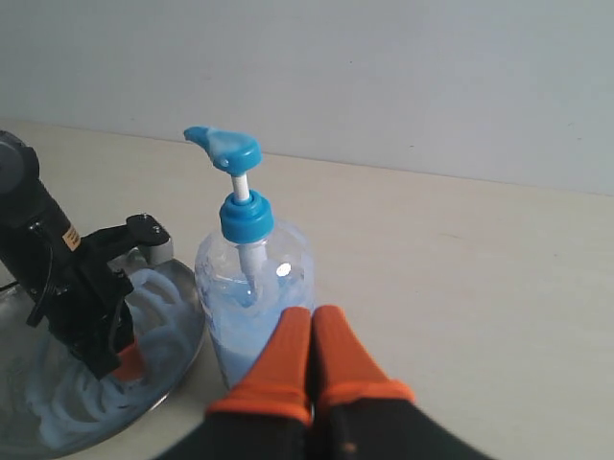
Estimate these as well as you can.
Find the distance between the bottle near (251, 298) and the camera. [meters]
about 0.323 m
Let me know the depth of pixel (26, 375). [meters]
about 0.478 m
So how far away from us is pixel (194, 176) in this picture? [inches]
about 29.8 in
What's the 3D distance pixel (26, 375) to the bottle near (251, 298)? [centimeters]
about 30.7 cm
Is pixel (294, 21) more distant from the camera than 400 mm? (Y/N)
Y
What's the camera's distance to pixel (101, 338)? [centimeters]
about 40.1 cm
